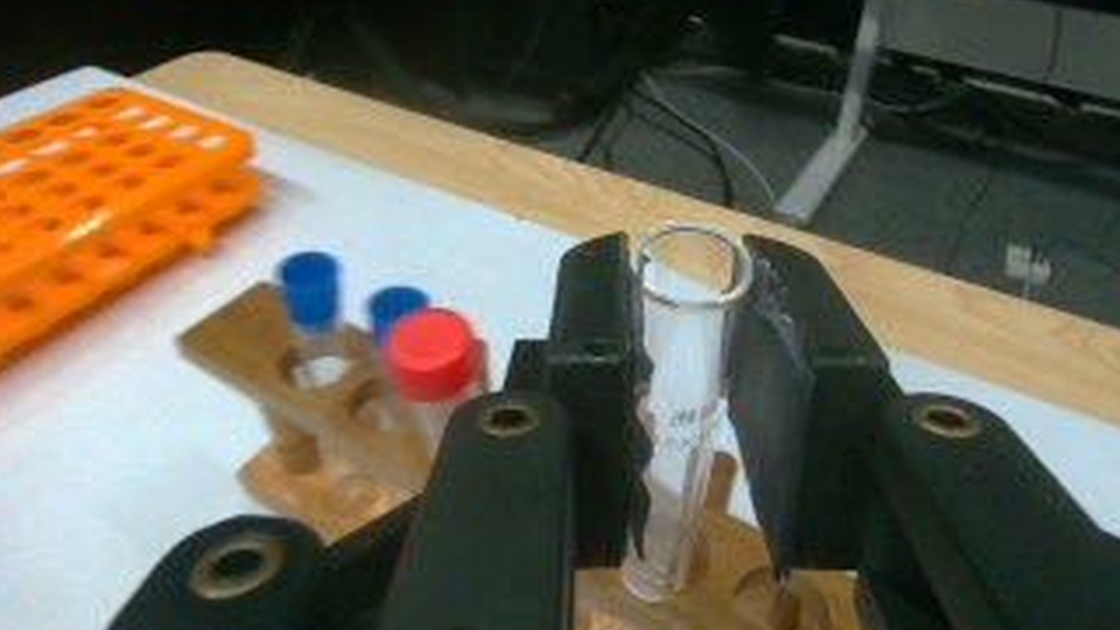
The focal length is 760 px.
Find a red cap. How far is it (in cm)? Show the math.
Position in the image: (432, 341)
Opposite edges: (430, 309), (430, 400)
Span in the image = 400 - 309 = 91 px
Real span: about 2.1 cm
Distance = focal length * real span / span in the image = 760 * 2.1 / 91 = 17.5 cm
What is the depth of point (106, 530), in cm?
27.8
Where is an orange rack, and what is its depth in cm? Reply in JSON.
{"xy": [33, 218], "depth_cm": 34.8}
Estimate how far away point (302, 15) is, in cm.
155.9
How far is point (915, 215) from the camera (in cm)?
155.9
